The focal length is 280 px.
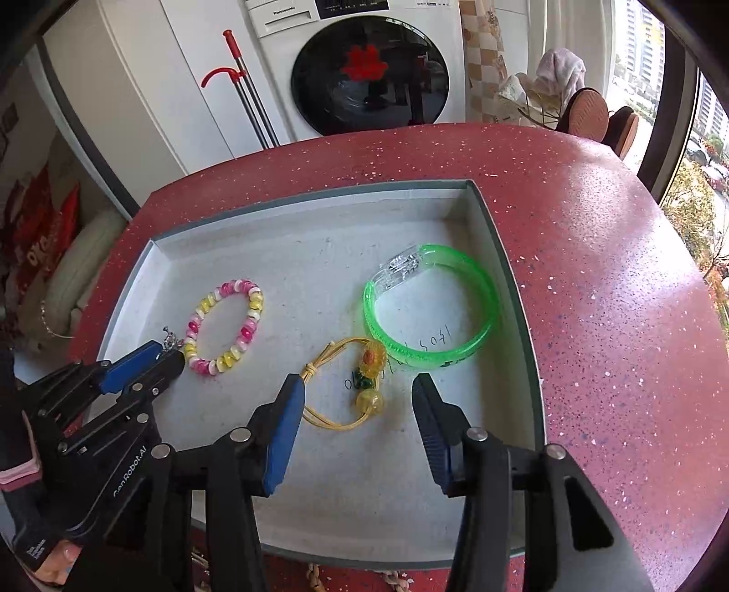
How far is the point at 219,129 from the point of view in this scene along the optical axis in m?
0.781

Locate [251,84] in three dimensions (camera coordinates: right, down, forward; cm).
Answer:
(-26.8, -57.9, 50.2)

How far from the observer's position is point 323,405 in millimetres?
140

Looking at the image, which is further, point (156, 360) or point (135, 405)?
point (156, 360)

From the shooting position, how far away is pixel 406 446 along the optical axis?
0.402 feet

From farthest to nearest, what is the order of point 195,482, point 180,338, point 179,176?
point 179,176 → point 180,338 → point 195,482

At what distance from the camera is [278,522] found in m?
0.112

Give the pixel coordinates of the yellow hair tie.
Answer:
(337,401)

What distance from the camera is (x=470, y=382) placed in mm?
131

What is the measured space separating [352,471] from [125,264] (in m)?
0.374

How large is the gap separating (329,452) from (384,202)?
0.161 meters

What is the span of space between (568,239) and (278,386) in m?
0.232

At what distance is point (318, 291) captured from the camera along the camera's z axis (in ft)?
0.584

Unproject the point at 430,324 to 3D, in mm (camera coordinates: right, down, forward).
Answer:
(41, 8, 152)

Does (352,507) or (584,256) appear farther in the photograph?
(584,256)

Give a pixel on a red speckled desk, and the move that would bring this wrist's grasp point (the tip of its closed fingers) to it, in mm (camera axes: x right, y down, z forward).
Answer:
(592,255), offset (181, -79, 26)

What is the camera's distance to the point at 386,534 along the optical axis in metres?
0.102

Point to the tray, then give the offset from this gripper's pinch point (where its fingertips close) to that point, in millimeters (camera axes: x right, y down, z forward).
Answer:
(455, 471), offset (27, 8, -63)

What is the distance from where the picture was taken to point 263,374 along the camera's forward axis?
0.156 m

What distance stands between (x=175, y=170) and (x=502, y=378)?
0.891m
